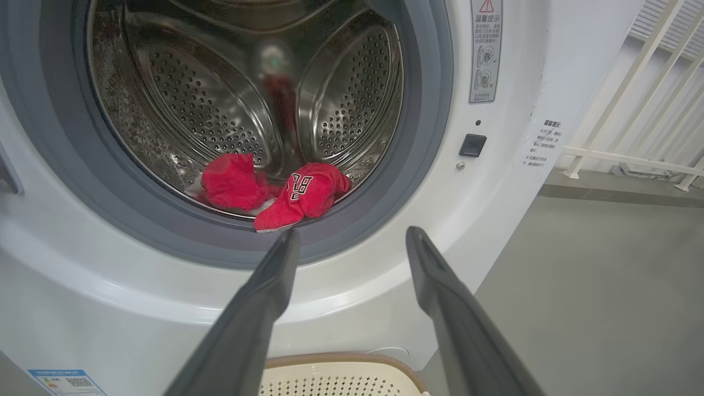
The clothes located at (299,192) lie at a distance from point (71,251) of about 22.8 cm.
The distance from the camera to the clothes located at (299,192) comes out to 32.8 cm.
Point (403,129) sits 26.6 cm from the camera.
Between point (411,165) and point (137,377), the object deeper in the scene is point (137,377).
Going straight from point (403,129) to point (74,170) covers 28.5 cm.
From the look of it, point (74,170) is 20.5 cm from the camera.
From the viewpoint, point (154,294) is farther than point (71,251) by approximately 4.9 cm.
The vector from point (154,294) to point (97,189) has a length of 13.8 cm.
